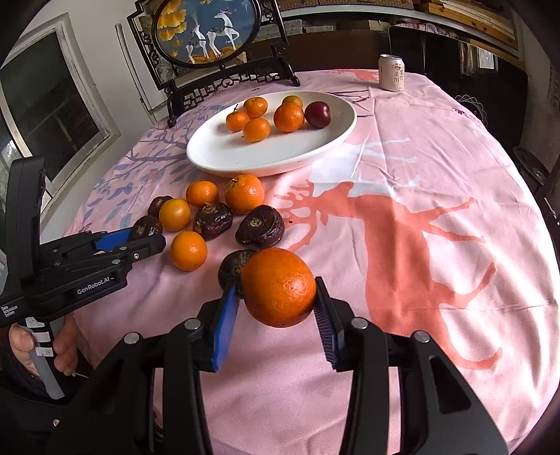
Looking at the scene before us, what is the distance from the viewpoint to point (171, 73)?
1223mm

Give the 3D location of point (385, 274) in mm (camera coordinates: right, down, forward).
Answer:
(82, 35, 146)

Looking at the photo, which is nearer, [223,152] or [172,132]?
[223,152]

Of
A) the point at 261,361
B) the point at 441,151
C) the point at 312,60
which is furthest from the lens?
the point at 312,60

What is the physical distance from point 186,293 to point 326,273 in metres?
0.121

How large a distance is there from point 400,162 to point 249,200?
0.591 feet

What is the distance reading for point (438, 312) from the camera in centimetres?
11.3

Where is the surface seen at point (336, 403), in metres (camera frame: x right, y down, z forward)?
(0.036, 0.107, 0.096)

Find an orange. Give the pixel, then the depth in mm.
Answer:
(279, 286), 99 mm

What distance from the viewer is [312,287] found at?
4.08 inches

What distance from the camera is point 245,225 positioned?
186 mm

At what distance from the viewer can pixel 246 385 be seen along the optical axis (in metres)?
0.115

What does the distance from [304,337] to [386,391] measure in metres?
0.096

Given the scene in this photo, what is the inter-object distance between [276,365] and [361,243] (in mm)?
115

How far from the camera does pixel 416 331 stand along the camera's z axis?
64mm

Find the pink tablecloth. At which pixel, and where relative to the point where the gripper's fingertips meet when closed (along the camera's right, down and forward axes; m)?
(402, 245), offset (0.101, -0.023, 0.026)

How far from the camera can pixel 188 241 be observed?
0.585 feet

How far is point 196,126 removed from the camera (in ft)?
1.443

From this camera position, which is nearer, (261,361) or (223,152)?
(261,361)
